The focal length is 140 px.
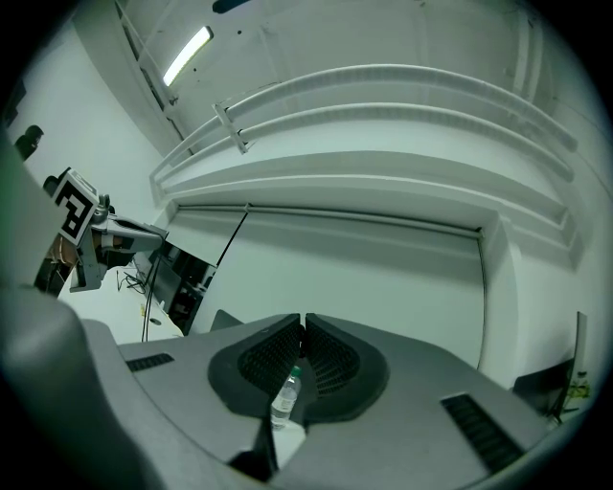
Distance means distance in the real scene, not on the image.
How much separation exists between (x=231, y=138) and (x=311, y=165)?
636 mm

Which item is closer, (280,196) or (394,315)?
(394,315)

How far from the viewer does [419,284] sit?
0.59m

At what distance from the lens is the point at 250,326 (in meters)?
0.08

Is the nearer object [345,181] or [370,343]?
[370,343]

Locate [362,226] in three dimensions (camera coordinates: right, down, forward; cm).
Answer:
(35.3, -10.5, 84.9)

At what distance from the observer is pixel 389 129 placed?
2.602 feet

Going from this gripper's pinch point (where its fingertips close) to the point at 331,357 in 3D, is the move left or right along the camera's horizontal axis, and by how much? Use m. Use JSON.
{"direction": "right", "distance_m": 0.023}

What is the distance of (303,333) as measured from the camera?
10.3cm

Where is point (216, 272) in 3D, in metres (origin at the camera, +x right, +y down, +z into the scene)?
(-0.676, 0.222, 1.006)

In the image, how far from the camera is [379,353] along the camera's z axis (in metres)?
0.05

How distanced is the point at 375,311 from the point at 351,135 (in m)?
1.11

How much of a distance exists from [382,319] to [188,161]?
2.24 m

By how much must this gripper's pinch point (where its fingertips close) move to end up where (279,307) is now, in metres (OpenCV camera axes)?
(-0.131, 0.293, 0.629)

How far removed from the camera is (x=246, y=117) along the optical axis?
1732 millimetres

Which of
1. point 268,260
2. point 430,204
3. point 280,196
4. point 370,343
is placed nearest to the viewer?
point 370,343

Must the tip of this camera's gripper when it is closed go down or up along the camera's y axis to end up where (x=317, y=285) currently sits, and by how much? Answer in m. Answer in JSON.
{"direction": "down", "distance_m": 0.169}

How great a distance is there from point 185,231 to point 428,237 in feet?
7.82

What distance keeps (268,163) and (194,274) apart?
202.6 centimetres

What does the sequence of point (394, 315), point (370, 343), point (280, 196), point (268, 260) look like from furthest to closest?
point (280, 196) → point (268, 260) → point (394, 315) → point (370, 343)

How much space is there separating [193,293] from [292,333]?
2.44m

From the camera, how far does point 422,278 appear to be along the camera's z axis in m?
0.60

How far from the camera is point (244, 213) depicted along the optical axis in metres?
1.26

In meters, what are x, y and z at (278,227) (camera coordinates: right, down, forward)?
(-0.194, -0.118, 1.042)

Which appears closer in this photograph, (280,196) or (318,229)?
(318,229)

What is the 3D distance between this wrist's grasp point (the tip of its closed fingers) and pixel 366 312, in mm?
638

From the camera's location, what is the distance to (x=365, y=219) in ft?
2.79
